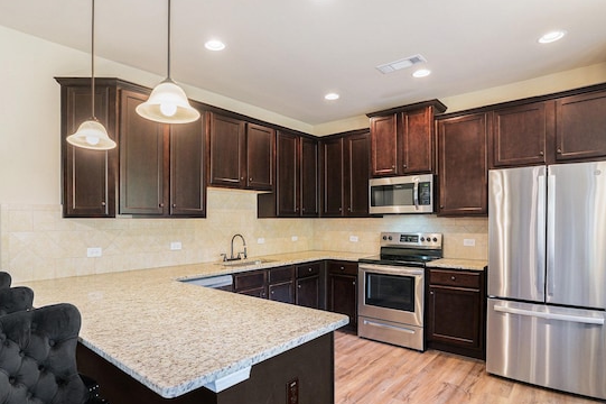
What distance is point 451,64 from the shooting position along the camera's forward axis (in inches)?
134

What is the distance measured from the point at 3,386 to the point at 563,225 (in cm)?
361

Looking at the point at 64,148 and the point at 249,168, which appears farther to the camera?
the point at 249,168

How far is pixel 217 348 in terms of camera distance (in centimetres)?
130

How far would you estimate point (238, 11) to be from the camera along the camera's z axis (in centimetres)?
246

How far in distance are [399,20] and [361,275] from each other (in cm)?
272

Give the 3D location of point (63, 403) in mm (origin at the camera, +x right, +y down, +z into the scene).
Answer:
(-892, 748, 1266)

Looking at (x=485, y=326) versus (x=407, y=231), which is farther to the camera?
(x=407, y=231)

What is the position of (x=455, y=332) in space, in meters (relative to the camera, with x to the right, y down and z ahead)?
(1.54, 1.33, 3.68)

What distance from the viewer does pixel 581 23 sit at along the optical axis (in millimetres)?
2750

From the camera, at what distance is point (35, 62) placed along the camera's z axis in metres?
2.73

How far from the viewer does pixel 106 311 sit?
1820 mm

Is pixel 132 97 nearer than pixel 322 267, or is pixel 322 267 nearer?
pixel 132 97

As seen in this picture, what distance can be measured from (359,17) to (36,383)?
2722 mm

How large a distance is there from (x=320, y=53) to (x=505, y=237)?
2.28 metres

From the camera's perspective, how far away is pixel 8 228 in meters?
2.54

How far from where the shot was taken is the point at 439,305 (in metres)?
3.78

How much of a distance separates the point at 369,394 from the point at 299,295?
1.51 meters

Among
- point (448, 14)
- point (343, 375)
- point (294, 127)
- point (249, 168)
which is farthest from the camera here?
point (294, 127)

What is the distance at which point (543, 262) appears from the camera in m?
3.05

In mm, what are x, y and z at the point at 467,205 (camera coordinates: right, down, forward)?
(1741, 45, 3889)

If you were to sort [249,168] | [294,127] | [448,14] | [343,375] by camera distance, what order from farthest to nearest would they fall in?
1. [294,127]
2. [249,168]
3. [343,375]
4. [448,14]

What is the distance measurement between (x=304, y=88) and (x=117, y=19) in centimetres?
197
